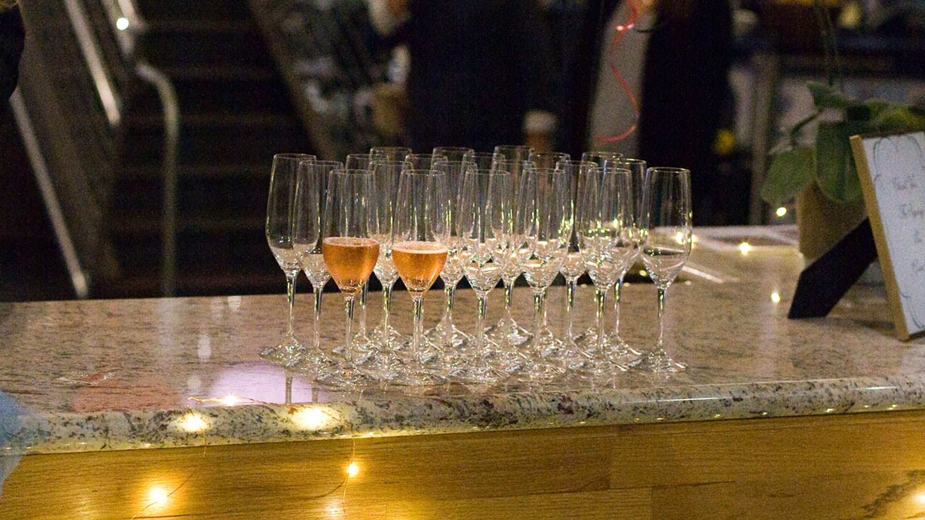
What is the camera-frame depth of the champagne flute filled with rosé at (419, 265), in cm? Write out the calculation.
Edges: (420, 170), (419, 385)
Real span across the view ≈ 22.7 cm
Span in pixels = sqrt((420 - 419)^2 + (385 - 170)^2) = 215 px
Focal length ≈ 2180 px
Distance = focal length * real span / span in pixels = 2180 * 22.7 / 215 = 230.2 cm
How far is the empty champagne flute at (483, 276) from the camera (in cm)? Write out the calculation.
Edges: (489, 170), (477, 382)
Real span across the view ≈ 22.5 cm
Span in pixels = sqrt((489 - 477)^2 + (382 - 170)^2) = 212 px
Distance = focal length * real span / span in pixels = 2180 * 22.5 / 212 = 231.4 cm
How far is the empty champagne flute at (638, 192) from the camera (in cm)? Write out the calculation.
Edges: (624, 158), (624, 357)
Real span across the view ≈ 22.0 cm
Span in pixels = 357 - 158 = 199 px
Distance = focal length * real span / span in pixels = 2180 * 22.0 / 199 = 241.0 cm
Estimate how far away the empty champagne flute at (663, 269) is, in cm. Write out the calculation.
Edges: (668, 167), (657, 372)
Real span across the view ≈ 22.6 cm
Span in pixels = sqrt((668 - 657)^2 + (372 - 167)^2) = 205 px
Distance = focal length * real span / span in pixels = 2180 * 22.6 / 205 = 240.3 cm
